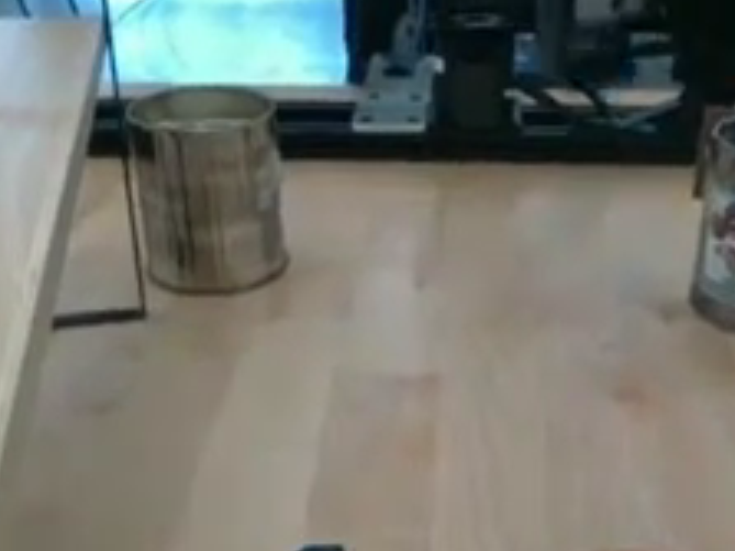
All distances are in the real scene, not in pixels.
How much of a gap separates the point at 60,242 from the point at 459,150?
503 mm

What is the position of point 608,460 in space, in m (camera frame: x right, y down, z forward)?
(0.100, 0.077, 0.434)

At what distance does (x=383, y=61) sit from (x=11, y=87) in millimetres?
558

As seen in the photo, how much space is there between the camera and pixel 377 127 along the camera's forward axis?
76.7 centimetres

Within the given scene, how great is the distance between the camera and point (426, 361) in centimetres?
51.2

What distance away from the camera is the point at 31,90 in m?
0.393

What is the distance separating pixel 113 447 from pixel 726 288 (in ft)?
0.999

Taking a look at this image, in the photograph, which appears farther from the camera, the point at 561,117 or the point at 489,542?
the point at 561,117

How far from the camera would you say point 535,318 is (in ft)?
1.797

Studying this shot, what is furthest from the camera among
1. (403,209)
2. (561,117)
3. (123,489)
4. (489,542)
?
(561,117)

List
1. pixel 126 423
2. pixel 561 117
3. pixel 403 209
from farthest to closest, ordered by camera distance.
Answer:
pixel 561 117 > pixel 403 209 > pixel 126 423

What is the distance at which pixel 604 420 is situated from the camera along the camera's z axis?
1.509 feet

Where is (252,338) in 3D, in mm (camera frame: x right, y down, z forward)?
(-56, 32, 536)

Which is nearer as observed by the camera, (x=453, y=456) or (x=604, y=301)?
(x=453, y=456)

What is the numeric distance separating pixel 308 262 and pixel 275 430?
169 millimetres

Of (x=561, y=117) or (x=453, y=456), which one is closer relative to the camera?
(x=453, y=456)

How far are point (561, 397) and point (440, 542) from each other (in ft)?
0.377

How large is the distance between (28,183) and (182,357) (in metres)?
0.217

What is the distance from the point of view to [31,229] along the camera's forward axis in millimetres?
285

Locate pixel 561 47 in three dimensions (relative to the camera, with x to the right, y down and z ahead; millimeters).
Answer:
(62, -71, 341)

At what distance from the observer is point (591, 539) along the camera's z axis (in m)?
0.390

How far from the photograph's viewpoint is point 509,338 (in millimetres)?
530

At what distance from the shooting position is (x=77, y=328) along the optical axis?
1.805 ft
